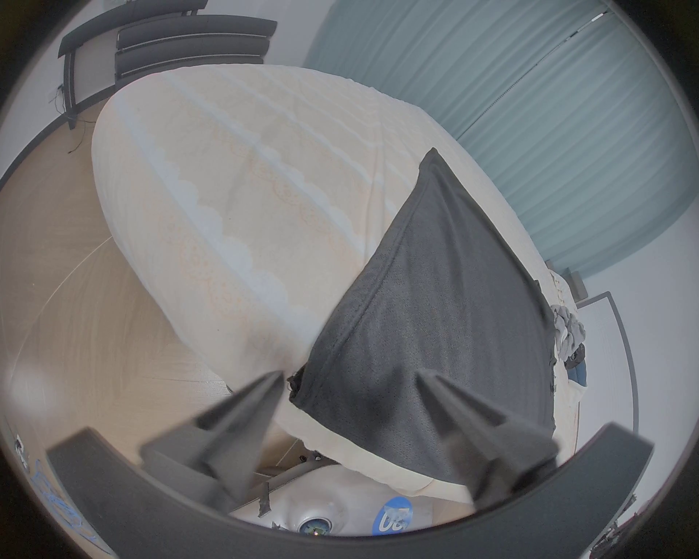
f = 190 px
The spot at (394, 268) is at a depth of 14 cm.
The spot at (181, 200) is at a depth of 9 cm.
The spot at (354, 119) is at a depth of 24 cm.
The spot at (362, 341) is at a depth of 11 cm.
